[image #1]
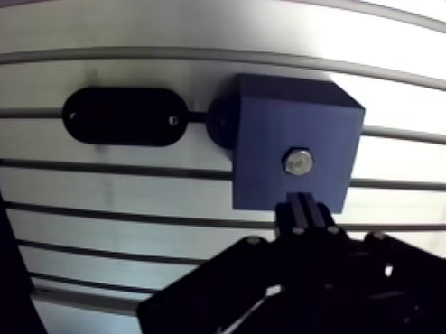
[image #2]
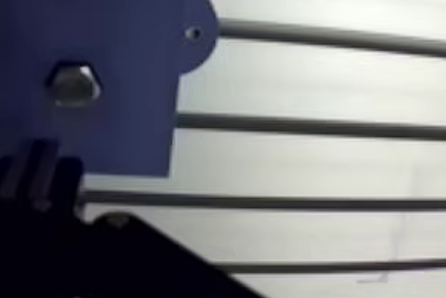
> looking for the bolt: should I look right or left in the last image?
left
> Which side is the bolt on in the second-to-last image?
right
